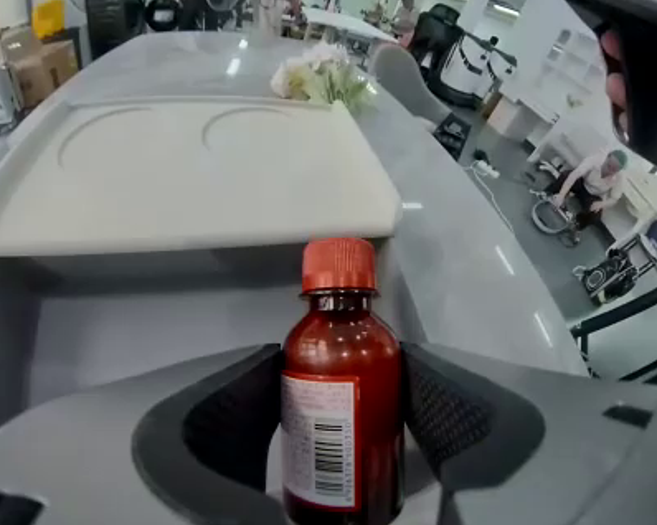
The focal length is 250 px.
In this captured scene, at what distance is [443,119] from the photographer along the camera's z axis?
911mm

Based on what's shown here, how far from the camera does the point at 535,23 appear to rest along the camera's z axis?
1.987m

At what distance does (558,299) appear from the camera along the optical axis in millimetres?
1357

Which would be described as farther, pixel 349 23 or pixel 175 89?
pixel 349 23

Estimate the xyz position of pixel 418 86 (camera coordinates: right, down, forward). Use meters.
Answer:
(0.368, -0.710, 0.828)

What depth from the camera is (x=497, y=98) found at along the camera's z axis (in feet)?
8.790

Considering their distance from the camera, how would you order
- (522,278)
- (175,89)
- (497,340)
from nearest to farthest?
(497,340) → (522,278) → (175,89)

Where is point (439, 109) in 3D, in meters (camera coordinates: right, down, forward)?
(0.485, -0.653, 0.897)

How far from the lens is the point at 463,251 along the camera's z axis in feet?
0.784

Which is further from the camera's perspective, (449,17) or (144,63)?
(449,17)

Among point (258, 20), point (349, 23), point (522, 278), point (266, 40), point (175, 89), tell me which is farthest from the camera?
point (258, 20)

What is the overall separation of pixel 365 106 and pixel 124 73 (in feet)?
1.545

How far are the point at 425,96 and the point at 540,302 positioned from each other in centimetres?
99.2

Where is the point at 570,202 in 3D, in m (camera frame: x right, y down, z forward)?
(2.576, -0.552, 1.958)

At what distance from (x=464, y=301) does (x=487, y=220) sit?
0.458 ft

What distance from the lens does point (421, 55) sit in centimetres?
185.2

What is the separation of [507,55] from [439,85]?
1.263 metres

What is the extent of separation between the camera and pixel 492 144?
8.045 feet

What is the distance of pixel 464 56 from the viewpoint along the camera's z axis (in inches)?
95.48

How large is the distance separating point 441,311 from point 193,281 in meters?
0.195

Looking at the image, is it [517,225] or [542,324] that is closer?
[542,324]

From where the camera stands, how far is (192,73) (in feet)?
1.146

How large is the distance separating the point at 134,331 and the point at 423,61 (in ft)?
9.452
